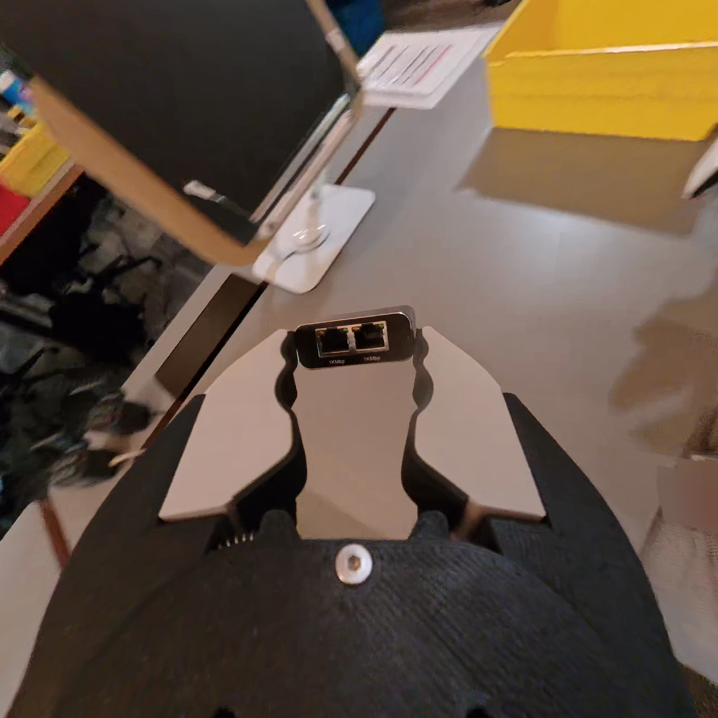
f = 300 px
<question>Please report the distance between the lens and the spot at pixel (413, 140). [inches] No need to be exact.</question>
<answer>22 inches.</answer>
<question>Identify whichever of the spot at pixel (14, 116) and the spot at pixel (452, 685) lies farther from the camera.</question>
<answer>The spot at pixel (14, 116).</answer>
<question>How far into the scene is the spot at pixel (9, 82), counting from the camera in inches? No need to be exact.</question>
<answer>51 inches.</answer>
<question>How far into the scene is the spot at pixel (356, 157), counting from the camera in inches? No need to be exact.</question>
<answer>24 inches.</answer>
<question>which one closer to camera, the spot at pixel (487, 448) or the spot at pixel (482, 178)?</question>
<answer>The spot at pixel (487, 448).</answer>
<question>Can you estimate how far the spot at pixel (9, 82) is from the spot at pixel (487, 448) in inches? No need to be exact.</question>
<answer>91 inches.</answer>
